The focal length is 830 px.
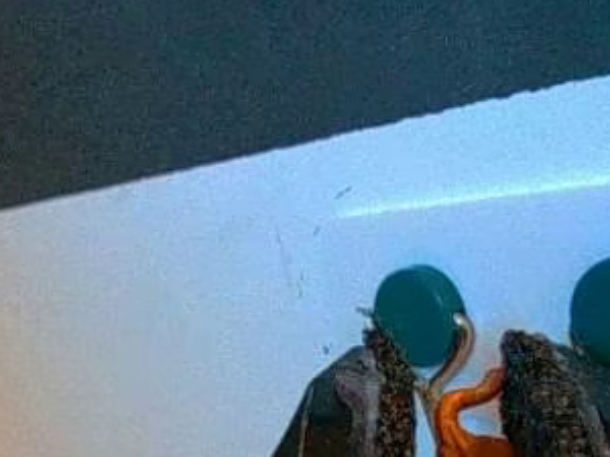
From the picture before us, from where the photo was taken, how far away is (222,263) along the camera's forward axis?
0.655ft

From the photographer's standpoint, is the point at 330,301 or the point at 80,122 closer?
the point at 330,301

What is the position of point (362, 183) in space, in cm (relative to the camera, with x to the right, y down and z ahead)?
(1.1, -0.8, 15.8)

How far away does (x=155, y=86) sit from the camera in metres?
0.212

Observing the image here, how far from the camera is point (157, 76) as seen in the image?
21.1cm

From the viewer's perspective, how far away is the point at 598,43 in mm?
118

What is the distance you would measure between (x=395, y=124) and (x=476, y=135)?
0.019 meters

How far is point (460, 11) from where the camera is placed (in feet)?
0.449

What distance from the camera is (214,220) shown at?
0.201m

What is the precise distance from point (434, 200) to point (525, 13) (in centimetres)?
3.5

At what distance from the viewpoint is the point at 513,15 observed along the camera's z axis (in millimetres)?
129

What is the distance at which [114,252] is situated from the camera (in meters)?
0.240

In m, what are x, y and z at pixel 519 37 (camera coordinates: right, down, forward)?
(0.034, -0.030, 0.129)

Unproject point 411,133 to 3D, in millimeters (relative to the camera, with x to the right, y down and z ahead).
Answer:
(19, -17, 148)

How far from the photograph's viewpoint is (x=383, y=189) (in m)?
0.154

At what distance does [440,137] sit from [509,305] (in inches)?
1.26

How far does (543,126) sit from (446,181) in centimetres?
2.1

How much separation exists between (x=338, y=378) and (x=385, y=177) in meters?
0.067
